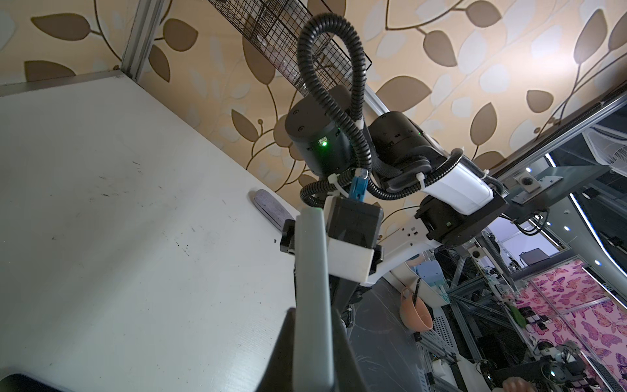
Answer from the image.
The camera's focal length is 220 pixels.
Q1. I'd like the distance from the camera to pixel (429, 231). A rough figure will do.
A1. 42 cm.

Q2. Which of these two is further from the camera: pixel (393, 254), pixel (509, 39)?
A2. Pixel (509, 39).

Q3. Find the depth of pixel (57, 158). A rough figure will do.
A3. 37 cm.

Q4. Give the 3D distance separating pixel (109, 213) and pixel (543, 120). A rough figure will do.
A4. 106 cm.

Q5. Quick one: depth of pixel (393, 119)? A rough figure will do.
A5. 26 cm.

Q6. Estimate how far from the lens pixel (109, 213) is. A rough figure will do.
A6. 38 cm.

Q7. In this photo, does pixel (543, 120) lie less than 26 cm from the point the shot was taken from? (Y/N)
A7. N.

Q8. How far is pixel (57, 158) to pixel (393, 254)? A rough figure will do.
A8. 64 cm.

